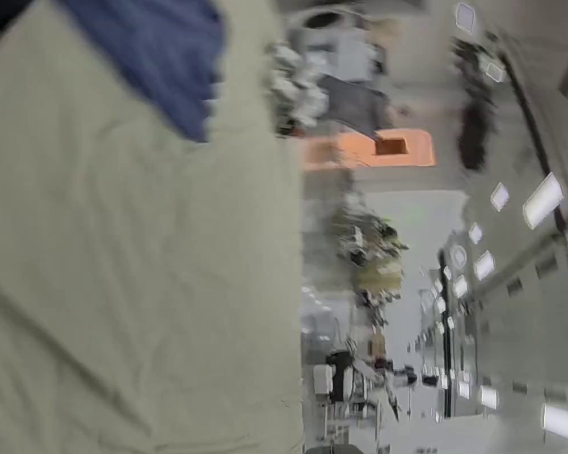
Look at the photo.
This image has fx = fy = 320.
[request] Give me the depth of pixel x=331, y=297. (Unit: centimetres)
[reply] Relative to the camera, pixel x=331, y=297 sits at a depth of 489.5 centimetres.
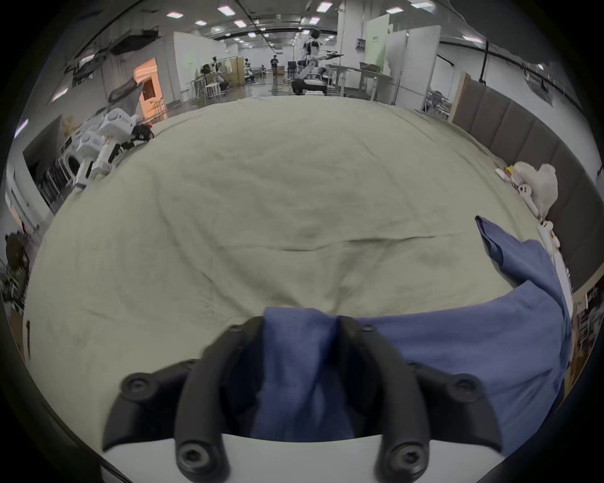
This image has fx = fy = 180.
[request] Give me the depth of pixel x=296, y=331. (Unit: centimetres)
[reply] Relative to the camera, pixel x=296, y=331 sits at a depth of 9.6 centimetres.
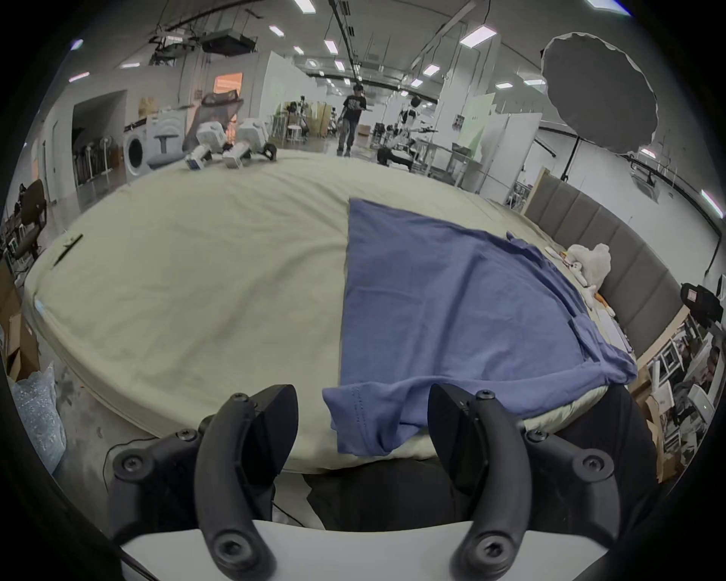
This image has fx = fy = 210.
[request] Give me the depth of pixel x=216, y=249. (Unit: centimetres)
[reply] Relative to the camera, pixel x=216, y=249 sits at a depth of 23.4 centimetres.
